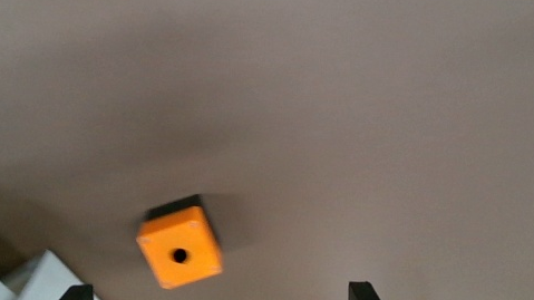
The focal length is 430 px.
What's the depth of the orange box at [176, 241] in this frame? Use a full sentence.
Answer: The range from the camera to the orange box at [176, 241] is 49.1 centimeters.
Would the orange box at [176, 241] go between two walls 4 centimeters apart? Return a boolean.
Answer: false
